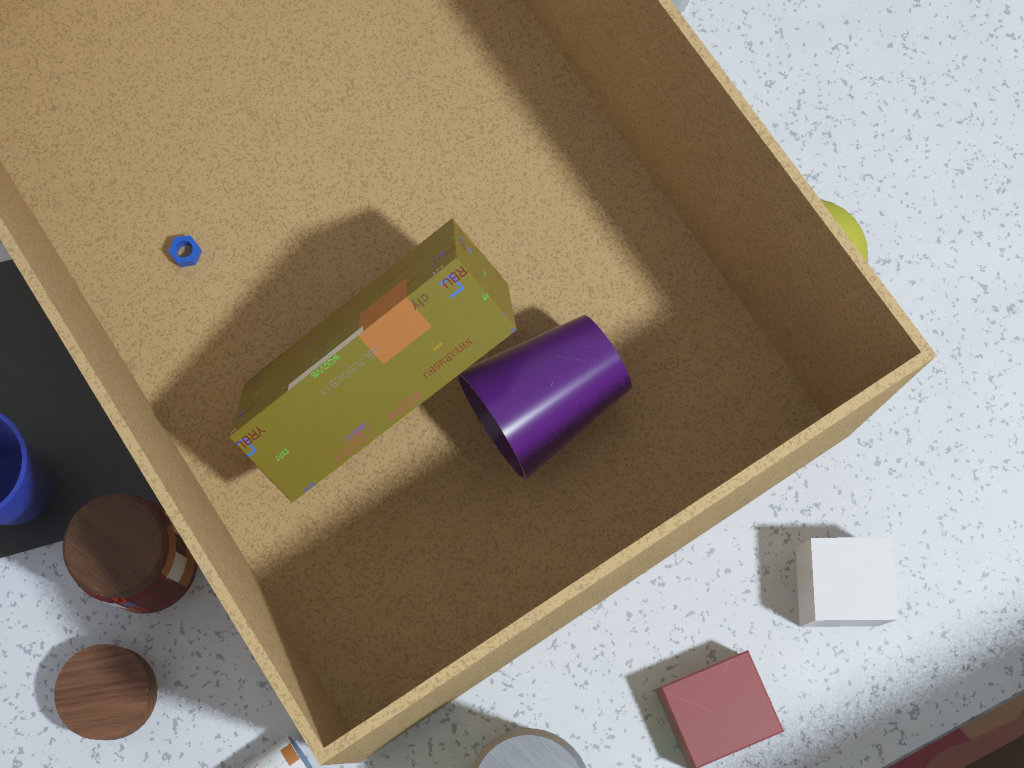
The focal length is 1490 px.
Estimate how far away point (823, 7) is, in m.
1.116
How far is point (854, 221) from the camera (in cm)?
101.1
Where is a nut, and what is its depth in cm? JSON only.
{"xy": [181, 243], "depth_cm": 105.9}
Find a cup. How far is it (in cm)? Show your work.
Position in the image: (545, 391)
Opposite edges: (520, 344), (579, 433)
Size in the image = √((579 − 520)² + (433 − 344)²) = 107 px
Real size ≈ 7.0 cm
Distance = focal length × real size ÷ size in the image = 1490 × 7.0 ÷ 107 = 97.5 cm
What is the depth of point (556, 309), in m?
1.055
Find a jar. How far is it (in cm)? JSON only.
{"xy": [128, 554], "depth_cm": 91.8}
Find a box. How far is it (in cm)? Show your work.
Position in the image: (373, 361)
Opposite edges: (251, 459), (492, 267)
Size in the image = √((492 − 251)² + (459 − 267)²) = 308 px
Real size ≈ 19.6 cm
Distance = focal length × real size ÷ size in the image = 1490 × 19.6 ÷ 308 = 94.8 cm
